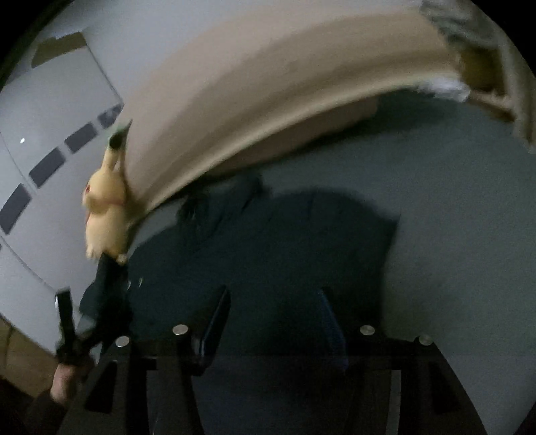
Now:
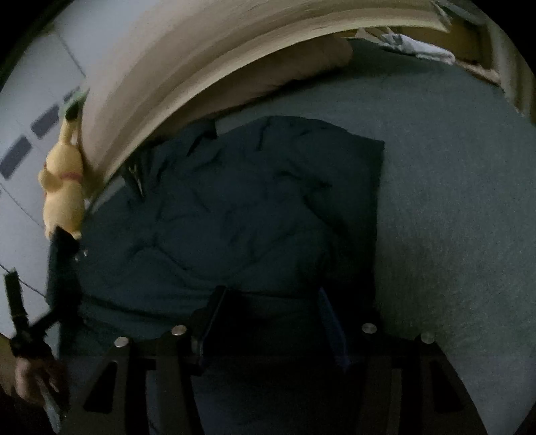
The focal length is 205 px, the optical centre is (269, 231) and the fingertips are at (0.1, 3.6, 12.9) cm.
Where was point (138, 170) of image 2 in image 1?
[196, 218]
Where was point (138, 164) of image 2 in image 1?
[196, 212]
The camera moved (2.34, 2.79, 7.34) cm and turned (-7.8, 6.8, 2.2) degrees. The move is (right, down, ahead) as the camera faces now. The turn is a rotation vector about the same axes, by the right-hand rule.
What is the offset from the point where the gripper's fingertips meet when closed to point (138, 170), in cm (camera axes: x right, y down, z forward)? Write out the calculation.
In image 1: (196, 218)
Lens distortion: too large to triangulate
Depth: about 24.8 cm
Right of the camera: about -19.3 cm
Down from the camera: about -9.0 cm
Offset = (right, down, depth) - fingertips = (-19.3, -9.0, 24.8) - (0.1, 3.6, 12.9) = (-19.4, -12.6, 11.9) cm
Between the fingers? no
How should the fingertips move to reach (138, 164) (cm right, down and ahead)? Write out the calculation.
In image 1: (196, 212)
Lens distortion: too large to triangulate
Depth: about 24.8 cm
Right of the camera: about -19.5 cm
Down from the camera: about -10.0 cm
Offset = (right, down, depth) - fingertips = (-19.5, -10.0, 24.8) - (0.1, 3.6, 12.9) = (-19.6, -13.6, 11.9) cm
Between the fingers? no
